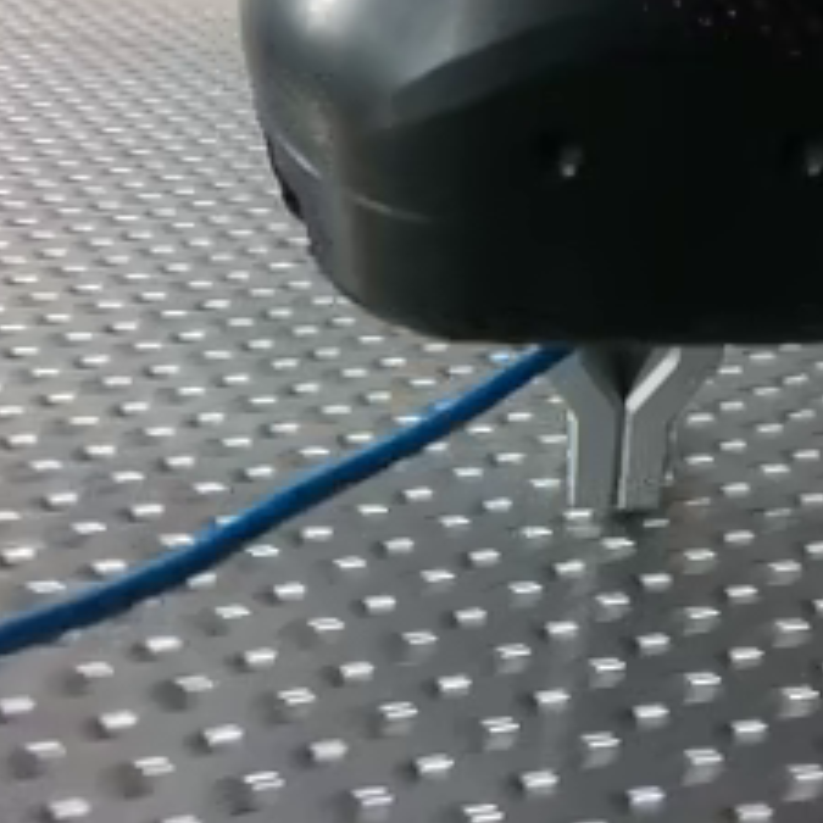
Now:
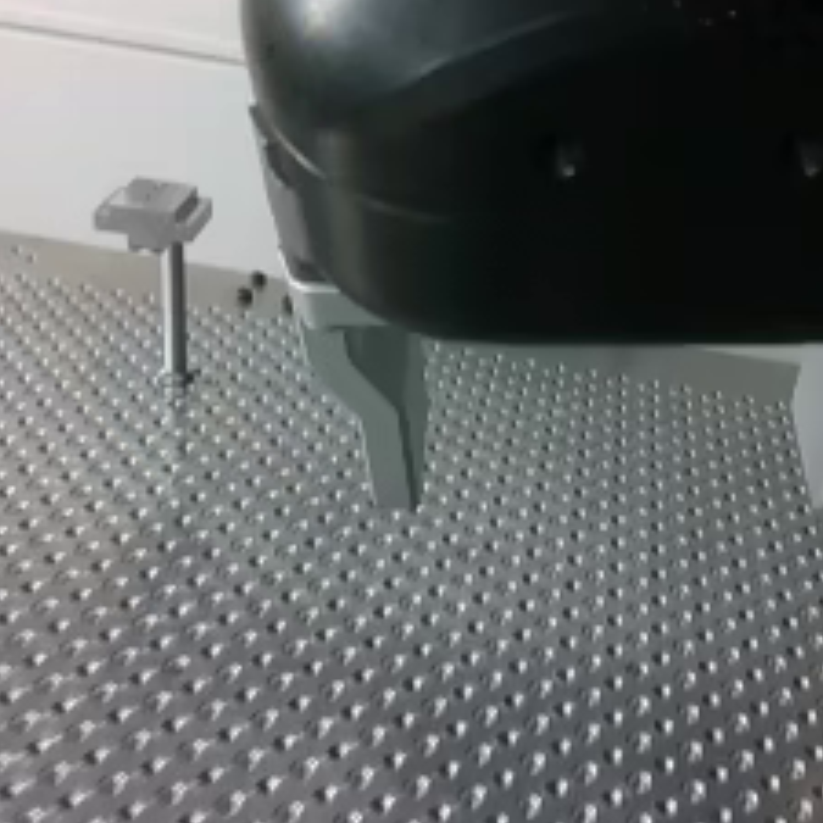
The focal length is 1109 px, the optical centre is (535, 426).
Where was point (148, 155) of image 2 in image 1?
out of view
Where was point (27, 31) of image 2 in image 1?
out of view
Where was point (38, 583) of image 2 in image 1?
out of view
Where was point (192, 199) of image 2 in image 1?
out of view
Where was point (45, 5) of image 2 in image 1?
out of view
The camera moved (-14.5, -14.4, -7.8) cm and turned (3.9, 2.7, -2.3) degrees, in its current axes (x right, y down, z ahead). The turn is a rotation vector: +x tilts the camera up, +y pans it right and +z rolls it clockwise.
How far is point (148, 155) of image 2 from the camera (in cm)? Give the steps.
Match in image 1: out of view, so can't triangulate
Depth: about 118.8 cm
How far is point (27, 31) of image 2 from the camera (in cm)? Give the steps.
Match in image 1: out of view, so can't triangulate
Depth: about 114.0 cm
